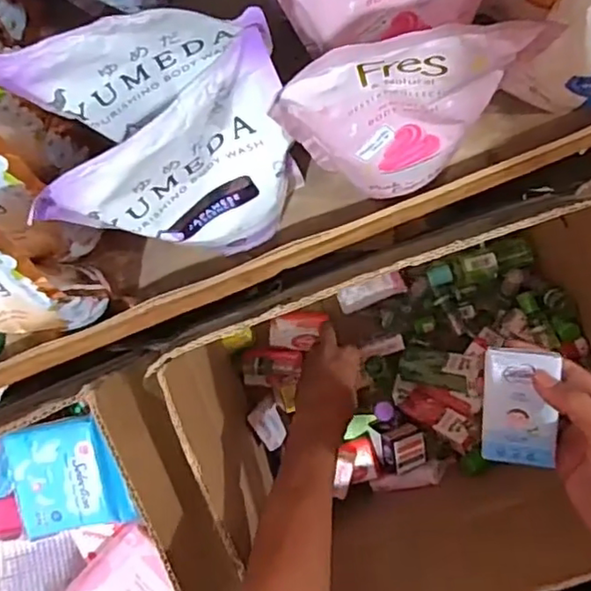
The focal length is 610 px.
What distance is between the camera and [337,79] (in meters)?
0.276

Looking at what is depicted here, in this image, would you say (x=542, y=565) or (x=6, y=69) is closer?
(x=6, y=69)

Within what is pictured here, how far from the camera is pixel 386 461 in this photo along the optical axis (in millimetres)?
712

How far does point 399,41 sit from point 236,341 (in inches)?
20.29

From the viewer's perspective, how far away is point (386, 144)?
34.3 centimetres

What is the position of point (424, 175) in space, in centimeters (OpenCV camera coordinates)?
(8.5, -8.0, 39.7)

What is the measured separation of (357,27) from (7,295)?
252 millimetres

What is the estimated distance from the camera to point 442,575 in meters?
0.672

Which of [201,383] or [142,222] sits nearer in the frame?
[142,222]

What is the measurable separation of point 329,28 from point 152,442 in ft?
1.165

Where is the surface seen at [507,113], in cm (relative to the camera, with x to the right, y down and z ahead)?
(15.4, -13.2, 43.3)

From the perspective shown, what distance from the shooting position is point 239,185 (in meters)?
0.345

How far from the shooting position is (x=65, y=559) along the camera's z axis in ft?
1.779

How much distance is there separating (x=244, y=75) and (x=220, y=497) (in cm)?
35.4

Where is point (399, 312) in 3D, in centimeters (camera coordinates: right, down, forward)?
(12.8, 2.0, 74.8)

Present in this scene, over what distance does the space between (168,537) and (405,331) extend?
0.383 meters

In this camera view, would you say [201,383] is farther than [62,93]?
Yes

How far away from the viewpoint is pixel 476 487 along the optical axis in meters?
0.671

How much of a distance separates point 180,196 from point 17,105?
0.110 m

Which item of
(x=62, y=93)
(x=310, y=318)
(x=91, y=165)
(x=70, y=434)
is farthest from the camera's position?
(x=310, y=318)

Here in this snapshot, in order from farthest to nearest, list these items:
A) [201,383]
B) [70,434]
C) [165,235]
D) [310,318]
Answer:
[310,318]
[201,383]
[70,434]
[165,235]

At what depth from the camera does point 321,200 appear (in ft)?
1.482

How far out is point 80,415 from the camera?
1.628ft
